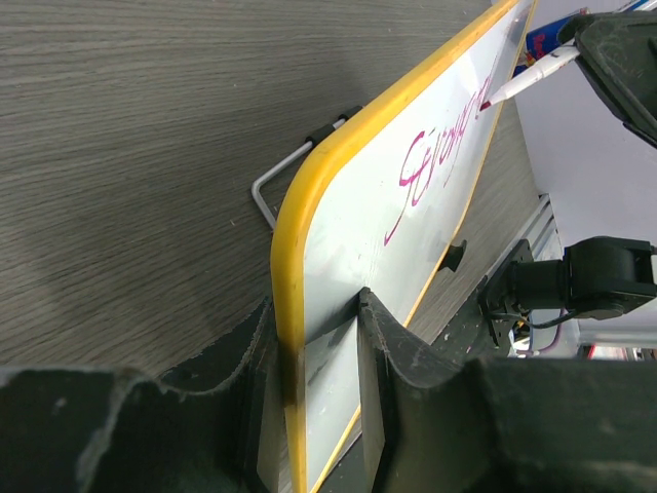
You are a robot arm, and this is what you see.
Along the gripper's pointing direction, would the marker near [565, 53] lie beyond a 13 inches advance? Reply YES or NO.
NO
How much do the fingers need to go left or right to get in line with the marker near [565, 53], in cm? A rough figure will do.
13 centimetres to the right
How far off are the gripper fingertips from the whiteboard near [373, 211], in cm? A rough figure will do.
roughly 4 centimetres
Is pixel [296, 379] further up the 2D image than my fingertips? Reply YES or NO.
NO
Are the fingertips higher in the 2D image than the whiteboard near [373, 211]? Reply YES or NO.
NO
